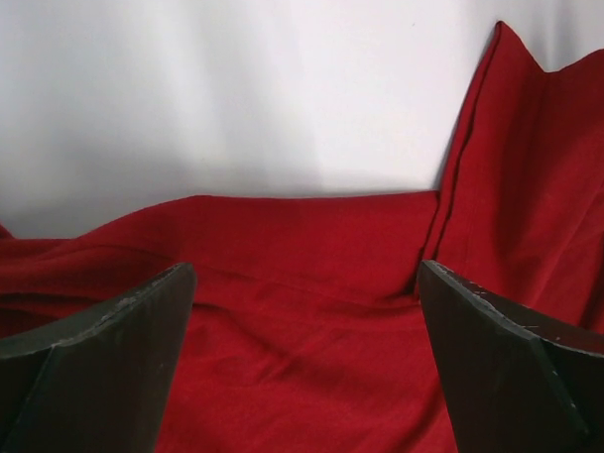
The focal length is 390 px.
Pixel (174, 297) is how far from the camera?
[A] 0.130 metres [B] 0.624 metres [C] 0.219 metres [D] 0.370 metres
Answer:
[A] 0.130 metres
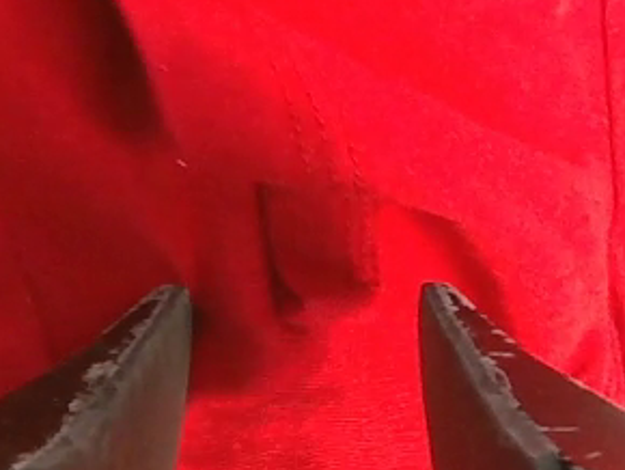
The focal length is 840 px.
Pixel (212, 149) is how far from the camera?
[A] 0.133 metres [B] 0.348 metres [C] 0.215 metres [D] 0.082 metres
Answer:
[A] 0.133 metres
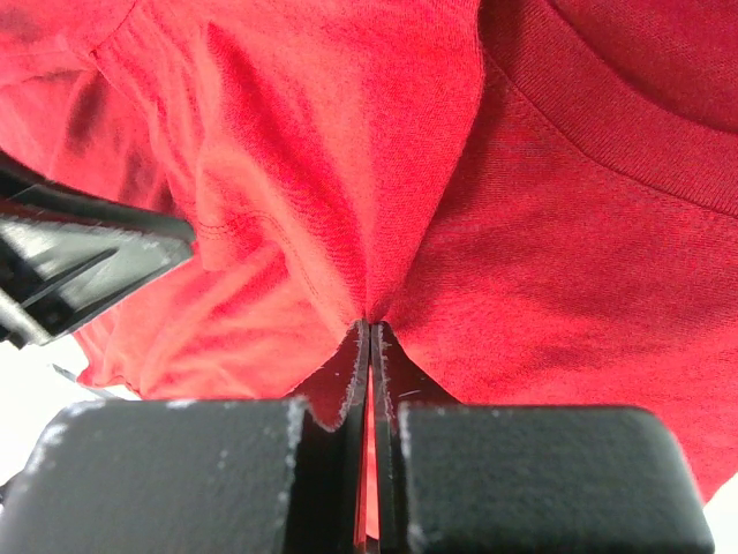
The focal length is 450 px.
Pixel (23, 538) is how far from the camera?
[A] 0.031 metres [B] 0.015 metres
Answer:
[A] 0.031 metres
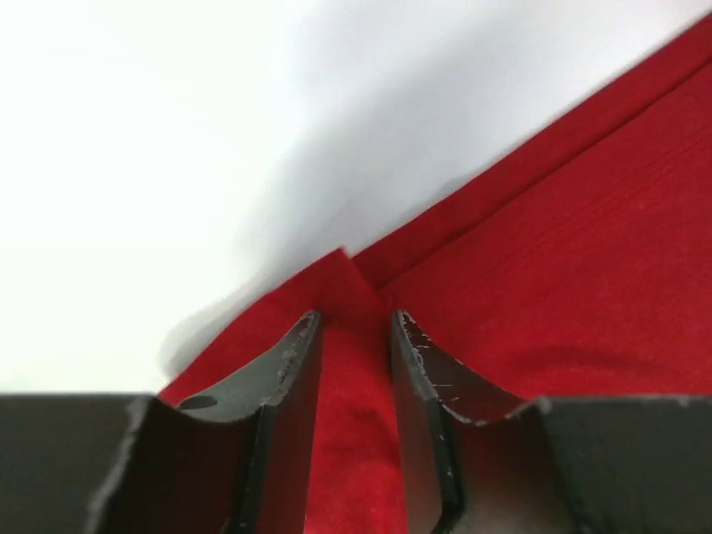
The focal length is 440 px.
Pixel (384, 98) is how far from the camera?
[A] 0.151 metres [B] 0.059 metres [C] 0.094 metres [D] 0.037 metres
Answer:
[A] 0.151 metres
